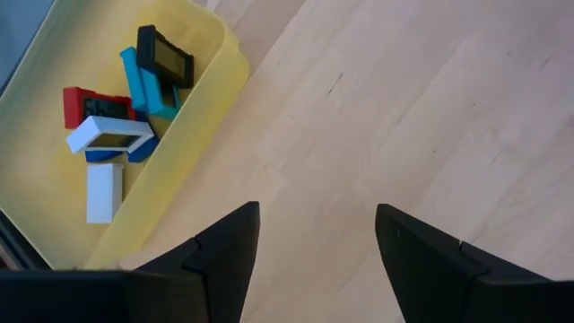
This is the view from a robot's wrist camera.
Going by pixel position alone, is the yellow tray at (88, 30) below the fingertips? No
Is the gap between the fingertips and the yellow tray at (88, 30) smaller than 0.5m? Yes
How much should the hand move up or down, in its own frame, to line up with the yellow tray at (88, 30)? 0.087m up
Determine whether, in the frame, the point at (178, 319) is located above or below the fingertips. Below
